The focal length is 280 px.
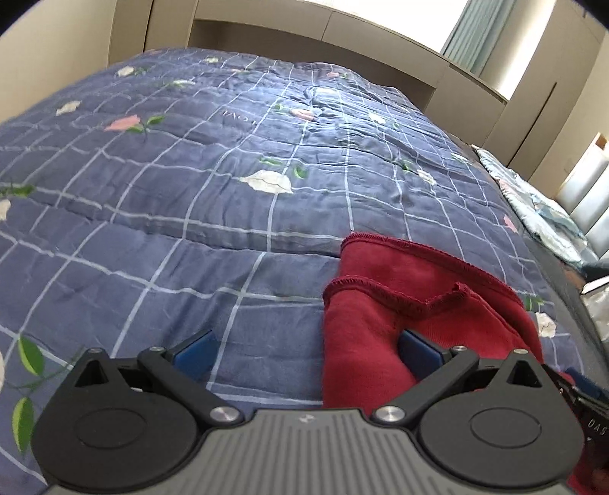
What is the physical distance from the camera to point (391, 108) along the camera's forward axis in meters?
0.650

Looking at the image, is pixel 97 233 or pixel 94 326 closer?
pixel 94 326

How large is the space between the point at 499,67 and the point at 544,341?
2023 mm

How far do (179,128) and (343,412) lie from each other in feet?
1.143

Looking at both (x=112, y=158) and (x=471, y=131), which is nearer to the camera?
(x=112, y=158)

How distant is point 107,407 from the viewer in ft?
0.169

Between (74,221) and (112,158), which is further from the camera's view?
(112,158)

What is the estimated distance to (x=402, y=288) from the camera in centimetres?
16.7

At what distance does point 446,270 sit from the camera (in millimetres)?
185

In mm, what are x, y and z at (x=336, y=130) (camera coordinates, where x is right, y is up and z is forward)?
(43, 205, 399)

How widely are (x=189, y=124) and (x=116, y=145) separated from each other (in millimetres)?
105

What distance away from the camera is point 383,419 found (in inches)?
2.30

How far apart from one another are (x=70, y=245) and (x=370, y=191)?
0.282 meters

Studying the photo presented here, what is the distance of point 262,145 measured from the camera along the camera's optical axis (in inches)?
12.60

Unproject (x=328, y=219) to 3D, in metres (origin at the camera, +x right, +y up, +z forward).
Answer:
(0.017, 0.037, 0.237)

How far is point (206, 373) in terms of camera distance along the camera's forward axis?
13.5cm

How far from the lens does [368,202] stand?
0.891 ft
